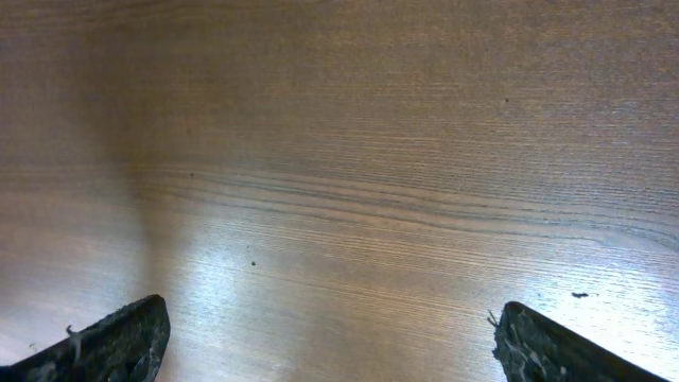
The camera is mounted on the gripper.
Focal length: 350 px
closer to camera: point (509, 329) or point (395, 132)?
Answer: point (509, 329)
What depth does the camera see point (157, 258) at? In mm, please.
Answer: 379
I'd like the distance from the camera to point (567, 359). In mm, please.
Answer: 68
